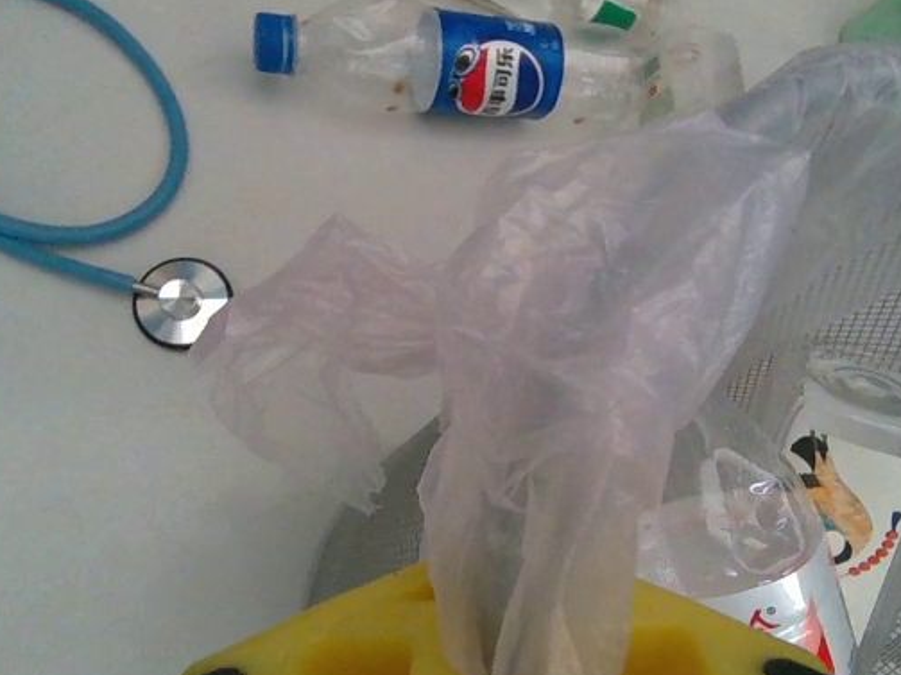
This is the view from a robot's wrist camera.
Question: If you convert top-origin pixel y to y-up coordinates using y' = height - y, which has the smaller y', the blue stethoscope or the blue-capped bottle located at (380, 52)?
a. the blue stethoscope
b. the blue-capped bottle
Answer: a. the blue stethoscope

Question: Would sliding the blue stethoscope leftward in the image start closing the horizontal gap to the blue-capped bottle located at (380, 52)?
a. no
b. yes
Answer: a. no

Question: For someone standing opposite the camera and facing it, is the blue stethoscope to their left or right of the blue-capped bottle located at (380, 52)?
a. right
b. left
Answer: a. right

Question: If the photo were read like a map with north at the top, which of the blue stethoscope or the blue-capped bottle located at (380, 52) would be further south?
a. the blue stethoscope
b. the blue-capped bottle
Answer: a. the blue stethoscope

